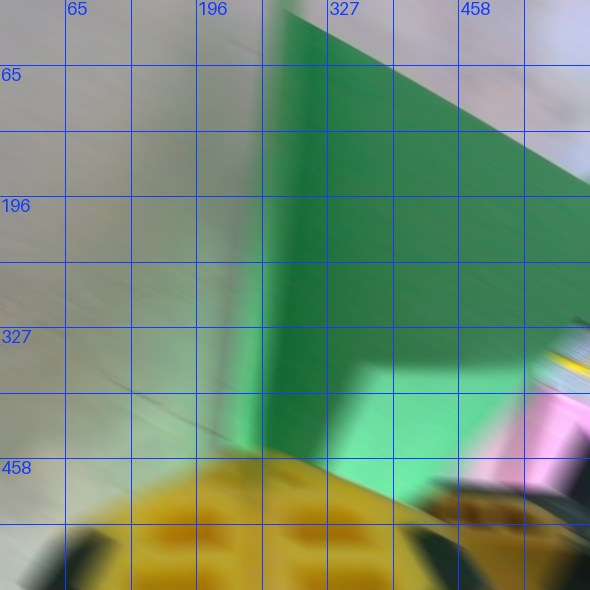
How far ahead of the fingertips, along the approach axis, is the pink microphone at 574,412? approx. 200 mm
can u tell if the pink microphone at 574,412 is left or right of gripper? right
